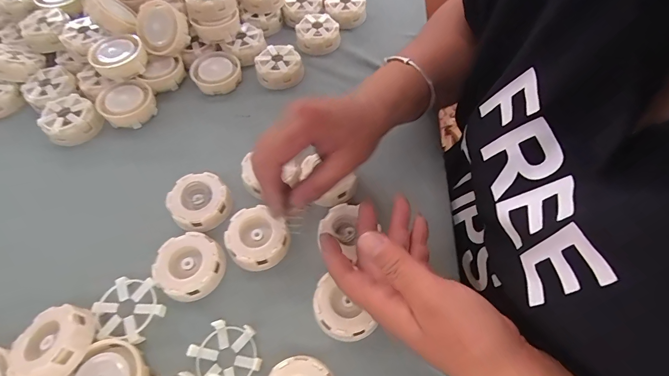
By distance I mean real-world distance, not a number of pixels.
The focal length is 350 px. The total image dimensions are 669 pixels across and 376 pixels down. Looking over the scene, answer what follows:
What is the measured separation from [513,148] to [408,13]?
0.36 metres

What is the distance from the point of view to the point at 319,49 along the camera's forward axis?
1.585 ft

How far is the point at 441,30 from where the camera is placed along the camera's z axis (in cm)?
37.6

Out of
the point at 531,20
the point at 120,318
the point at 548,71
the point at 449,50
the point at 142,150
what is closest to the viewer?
the point at 548,71

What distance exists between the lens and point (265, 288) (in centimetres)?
33.3

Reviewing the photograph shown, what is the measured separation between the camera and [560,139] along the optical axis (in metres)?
0.23

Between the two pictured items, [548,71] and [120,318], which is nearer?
[548,71]

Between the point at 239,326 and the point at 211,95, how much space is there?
293 millimetres

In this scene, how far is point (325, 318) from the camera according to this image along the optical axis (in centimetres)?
30.4

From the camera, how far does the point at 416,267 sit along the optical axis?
0.22m

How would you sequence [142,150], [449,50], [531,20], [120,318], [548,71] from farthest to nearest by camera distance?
[142,150], [449,50], [120,318], [531,20], [548,71]

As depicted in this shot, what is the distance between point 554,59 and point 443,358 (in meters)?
0.21

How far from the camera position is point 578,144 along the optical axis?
0.23m

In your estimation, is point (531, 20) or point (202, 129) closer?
point (531, 20)

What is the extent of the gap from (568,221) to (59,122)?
507 millimetres

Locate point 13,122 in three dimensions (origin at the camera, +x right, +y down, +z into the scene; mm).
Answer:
(-398, -82, 433)

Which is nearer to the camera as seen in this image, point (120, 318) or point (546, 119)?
point (546, 119)

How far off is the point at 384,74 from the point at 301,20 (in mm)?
222

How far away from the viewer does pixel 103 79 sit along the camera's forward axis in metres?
0.43

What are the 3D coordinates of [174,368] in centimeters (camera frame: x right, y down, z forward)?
(-13.7, 15.5, 30.0)

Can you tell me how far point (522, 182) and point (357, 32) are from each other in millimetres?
357

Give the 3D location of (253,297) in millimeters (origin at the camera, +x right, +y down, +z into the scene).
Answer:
(-76, 103, 329)

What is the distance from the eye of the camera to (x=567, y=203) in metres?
0.22
